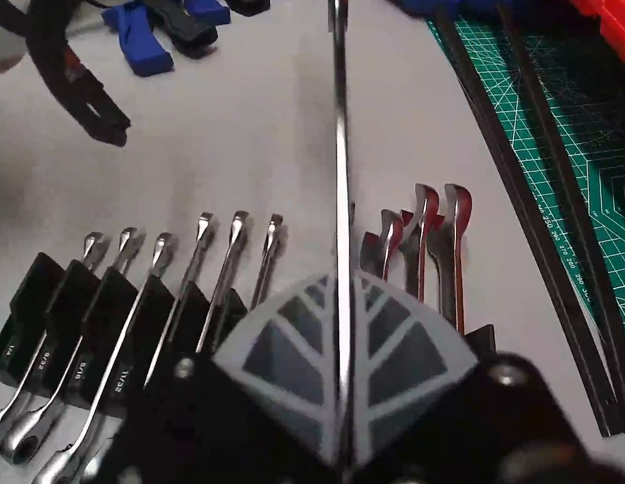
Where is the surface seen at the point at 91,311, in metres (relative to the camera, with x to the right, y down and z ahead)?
(-0.093, 0.031, 0.195)

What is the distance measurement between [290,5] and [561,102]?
10.32 inches

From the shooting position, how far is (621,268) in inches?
9.68

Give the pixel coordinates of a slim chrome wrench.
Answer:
[338, 118]

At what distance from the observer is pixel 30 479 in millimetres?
191

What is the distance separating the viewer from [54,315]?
0.20 metres

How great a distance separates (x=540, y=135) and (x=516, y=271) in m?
0.12

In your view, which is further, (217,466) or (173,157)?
(173,157)

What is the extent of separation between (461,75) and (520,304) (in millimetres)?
188

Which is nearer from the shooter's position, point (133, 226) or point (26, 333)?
point (26, 333)

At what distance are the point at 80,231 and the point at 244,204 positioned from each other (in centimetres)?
9.5

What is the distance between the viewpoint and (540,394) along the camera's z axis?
0.232ft

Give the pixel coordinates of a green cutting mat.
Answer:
[613,213]

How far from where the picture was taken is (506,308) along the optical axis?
236 millimetres

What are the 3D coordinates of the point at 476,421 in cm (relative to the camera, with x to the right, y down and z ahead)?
(2.4, 2.7, 6.7)

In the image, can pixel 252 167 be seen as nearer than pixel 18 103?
Yes

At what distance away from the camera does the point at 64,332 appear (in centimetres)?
20.2

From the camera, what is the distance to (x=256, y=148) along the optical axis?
0.30 metres

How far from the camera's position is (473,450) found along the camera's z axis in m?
0.06

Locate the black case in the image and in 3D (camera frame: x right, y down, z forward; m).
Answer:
(57,334), at (-0.110, 0.042, 0.198)
